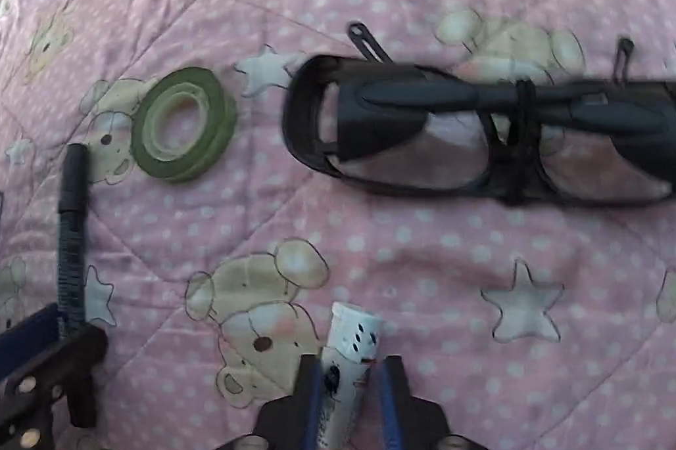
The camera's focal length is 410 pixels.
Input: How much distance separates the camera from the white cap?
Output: approx. 12.4 cm
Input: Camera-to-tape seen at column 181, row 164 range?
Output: approx. 14.7 cm
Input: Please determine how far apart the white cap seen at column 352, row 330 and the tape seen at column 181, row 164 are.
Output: approx. 9.3 cm
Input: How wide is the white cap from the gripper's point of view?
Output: approx. 1.6 cm
